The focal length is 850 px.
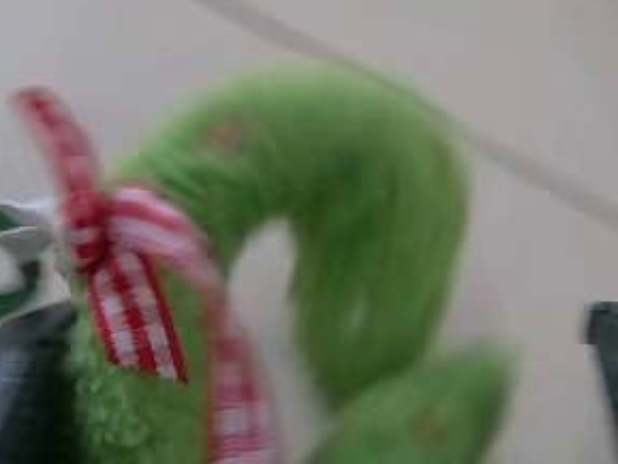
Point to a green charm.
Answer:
[300, 400]

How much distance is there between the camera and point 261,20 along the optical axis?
0.20 metres

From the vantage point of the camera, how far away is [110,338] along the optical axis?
75 millimetres

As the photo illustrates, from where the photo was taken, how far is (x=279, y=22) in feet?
0.67

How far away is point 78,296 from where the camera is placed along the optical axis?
0.08m

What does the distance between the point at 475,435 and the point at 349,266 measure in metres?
0.03

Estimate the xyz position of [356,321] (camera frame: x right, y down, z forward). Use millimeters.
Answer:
(6, 12, 111)

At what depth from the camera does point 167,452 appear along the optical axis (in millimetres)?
75

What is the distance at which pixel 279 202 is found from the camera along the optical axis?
0.10 meters

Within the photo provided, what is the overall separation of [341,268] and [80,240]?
0.133 ft

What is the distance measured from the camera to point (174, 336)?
76 mm

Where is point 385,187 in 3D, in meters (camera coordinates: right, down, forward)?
(0.009, -0.005, 0.104)

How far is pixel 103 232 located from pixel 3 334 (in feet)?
0.05

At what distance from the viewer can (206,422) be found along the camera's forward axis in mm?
75
